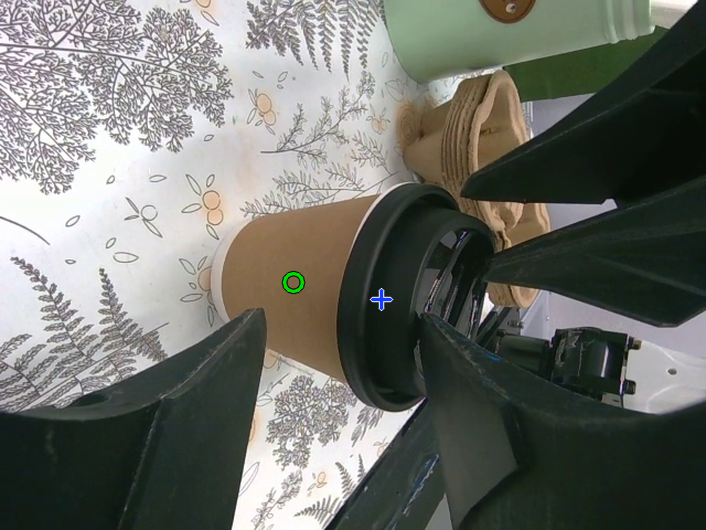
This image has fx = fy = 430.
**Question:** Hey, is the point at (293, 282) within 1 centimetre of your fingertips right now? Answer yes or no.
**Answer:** no

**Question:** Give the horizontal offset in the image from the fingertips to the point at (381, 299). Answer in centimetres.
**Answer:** right 1.3 centimetres

